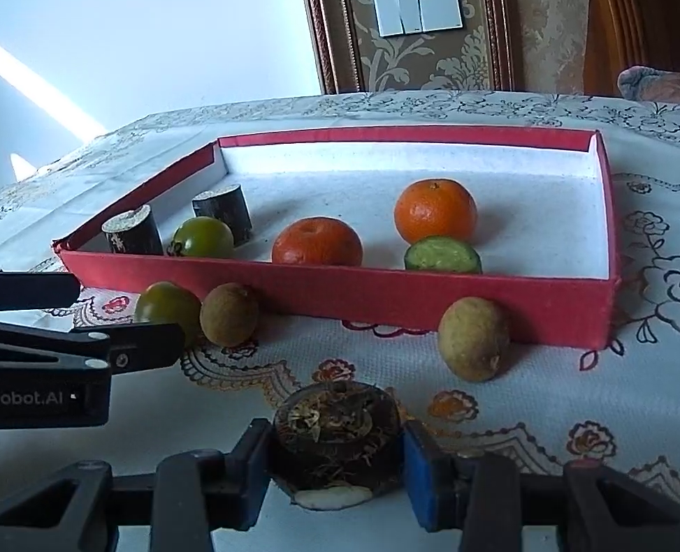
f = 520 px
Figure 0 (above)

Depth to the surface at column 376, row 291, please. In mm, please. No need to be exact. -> 217 millimeters
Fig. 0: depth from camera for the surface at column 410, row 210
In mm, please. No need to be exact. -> 264 millimeters
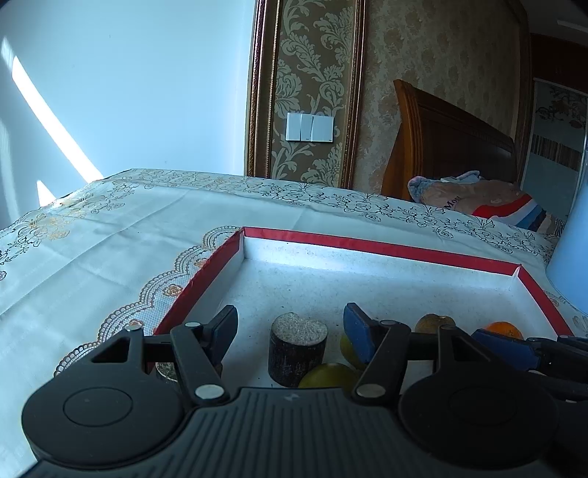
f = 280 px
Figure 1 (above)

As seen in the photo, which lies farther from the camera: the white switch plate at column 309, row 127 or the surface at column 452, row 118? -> the surface at column 452, row 118
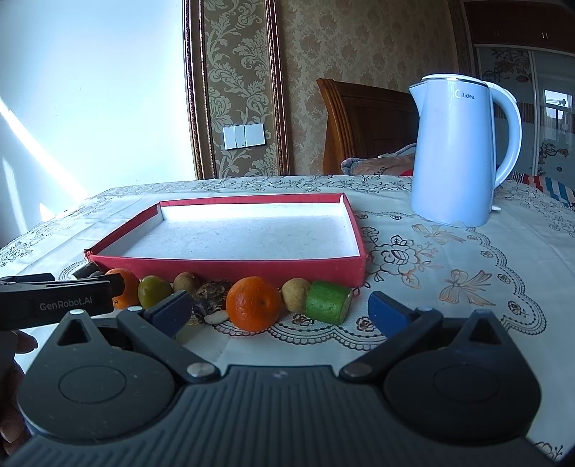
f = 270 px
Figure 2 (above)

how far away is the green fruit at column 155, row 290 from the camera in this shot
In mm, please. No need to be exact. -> 216 millimeters
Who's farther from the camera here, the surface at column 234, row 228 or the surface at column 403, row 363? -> the surface at column 234, row 228
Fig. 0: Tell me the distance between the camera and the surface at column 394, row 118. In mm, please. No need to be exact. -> 524 millimeters
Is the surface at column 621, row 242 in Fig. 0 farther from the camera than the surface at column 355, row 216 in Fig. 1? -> no
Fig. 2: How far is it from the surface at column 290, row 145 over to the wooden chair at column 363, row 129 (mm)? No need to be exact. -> 395 millimeters
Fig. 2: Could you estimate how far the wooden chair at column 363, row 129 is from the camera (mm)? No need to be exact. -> 1234 millimeters
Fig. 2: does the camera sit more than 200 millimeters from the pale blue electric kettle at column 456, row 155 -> yes
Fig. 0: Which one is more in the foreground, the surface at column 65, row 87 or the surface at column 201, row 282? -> the surface at column 201, row 282
